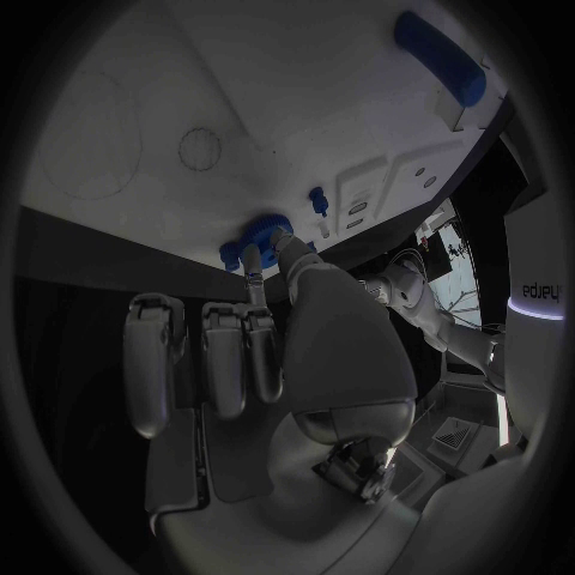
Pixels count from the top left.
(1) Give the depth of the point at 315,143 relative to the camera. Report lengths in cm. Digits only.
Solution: 8.8
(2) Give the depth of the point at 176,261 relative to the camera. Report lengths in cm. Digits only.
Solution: 14.8
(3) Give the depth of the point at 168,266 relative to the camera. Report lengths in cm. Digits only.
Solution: 14.8
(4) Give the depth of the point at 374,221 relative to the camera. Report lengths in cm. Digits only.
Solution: 23.0
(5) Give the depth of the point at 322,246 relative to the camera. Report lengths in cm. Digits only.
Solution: 26.8
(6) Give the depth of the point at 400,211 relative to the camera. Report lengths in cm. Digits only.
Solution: 22.6
